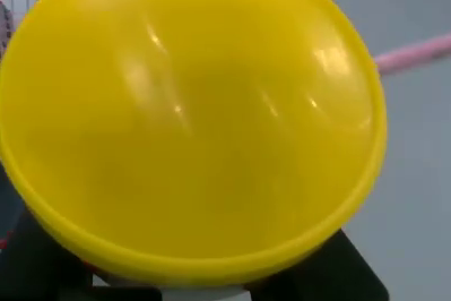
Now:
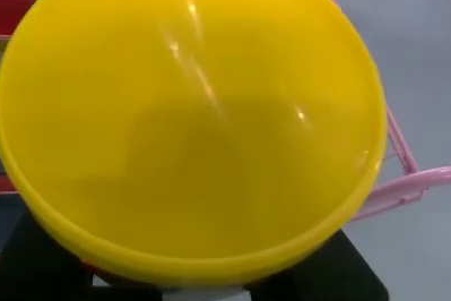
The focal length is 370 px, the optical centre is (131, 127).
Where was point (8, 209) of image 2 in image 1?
out of view
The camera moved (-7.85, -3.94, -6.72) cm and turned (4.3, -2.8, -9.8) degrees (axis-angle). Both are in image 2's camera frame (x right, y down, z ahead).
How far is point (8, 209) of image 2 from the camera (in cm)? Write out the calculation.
Match in image 1: out of view, so can't triangulate
Estimated depth ≈ 103.1 cm
